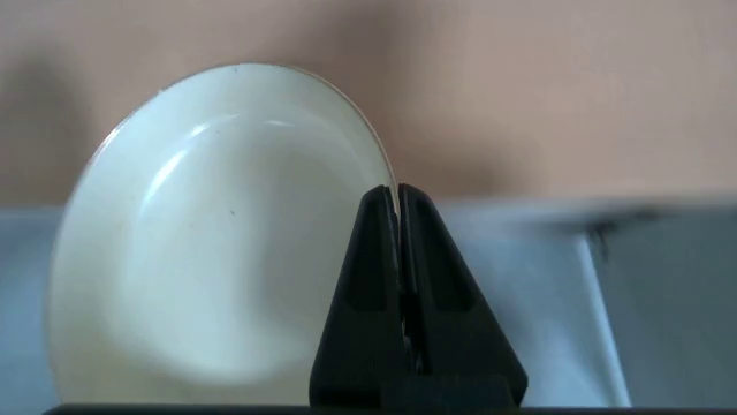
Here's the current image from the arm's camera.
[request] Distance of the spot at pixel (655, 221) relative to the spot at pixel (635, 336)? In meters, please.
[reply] 0.229
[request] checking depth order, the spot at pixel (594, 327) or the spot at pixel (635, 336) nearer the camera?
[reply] spot at pixel (635, 336)
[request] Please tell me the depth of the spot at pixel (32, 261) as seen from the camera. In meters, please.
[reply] 0.561
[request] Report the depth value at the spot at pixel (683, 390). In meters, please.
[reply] 0.404
